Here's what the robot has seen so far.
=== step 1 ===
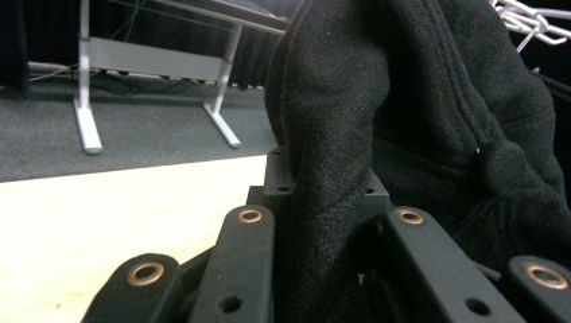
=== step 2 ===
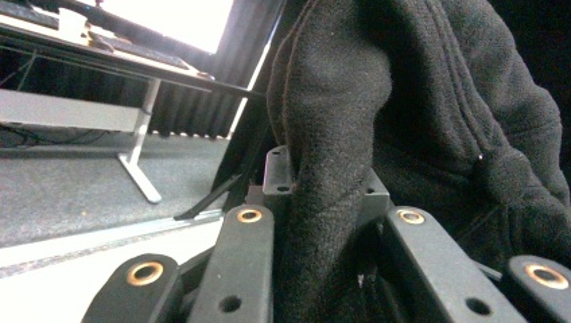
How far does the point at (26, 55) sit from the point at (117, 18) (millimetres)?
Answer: 533
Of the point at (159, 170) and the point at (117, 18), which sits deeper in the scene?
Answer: point at (159, 170)
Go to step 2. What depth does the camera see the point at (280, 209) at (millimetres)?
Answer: 83
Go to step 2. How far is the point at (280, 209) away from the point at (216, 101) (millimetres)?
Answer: 2589
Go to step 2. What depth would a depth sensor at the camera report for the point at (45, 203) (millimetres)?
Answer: 1293
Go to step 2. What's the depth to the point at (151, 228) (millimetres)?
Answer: 1440
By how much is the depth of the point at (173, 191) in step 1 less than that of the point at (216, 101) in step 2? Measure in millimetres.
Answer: 2062
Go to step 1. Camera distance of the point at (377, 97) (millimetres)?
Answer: 85
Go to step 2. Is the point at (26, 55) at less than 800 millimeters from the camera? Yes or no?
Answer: No.
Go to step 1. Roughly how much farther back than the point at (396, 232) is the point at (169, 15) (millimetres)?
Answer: 1655
